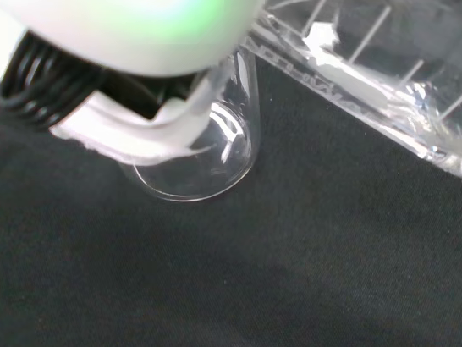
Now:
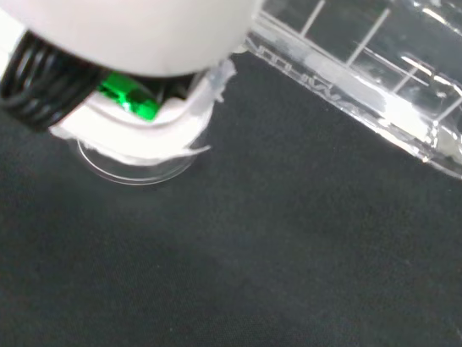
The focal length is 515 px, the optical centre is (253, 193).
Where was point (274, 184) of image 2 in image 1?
[343, 178]
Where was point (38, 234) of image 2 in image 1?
[102, 262]
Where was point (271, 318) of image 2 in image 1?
[357, 326]
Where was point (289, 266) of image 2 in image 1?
[372, 265]
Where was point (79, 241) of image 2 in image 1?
[142, 265]
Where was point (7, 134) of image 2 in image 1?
[67, 170]
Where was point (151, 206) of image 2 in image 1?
[212, 220]
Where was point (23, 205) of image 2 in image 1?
[85, 235]
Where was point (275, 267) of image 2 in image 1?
[355, 268]
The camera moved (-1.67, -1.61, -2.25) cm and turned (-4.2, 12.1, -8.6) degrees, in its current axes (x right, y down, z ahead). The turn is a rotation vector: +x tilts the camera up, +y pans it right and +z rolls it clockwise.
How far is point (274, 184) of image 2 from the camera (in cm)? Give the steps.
Same point in image 1: (343, 178)
Lens distortion: small
Without the rotation = (343, 178) rotated by (4.2, -12.1, 8.6) degrees = (238, 146)
Disparity in y = 146 − 184 = -38 px
Pixels from centre = 146 − 193 = -47 px
Depth = (focal length × move down − pixels from centre × move ahead) / disparity = (515 × (-1.61) − (-47) × (-2.25)) / (-38) = (-829.15 − 105.75) / (-38) = -934.9 / (-38) = 24.6 cm
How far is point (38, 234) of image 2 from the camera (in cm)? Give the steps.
Same point in image 1: (102, 262)
Lens distortion: small
Without the rotation = (102, 262) rotated by (4.2, -12.1, 8.6) degrees = (-31, 195)
Disparity in x = -31 − 38 = -69 px
Pixels from centre = -31 − 253 = -284 px
Depth = (focal length × move right − pixels from centre × move ahead) / disparity = (515 × (-1.67) − (-284) × (-2.25)) / (-69) = (-860.05 − 639) / (-69) = -1499.05 / (-69) = 21.7 cm
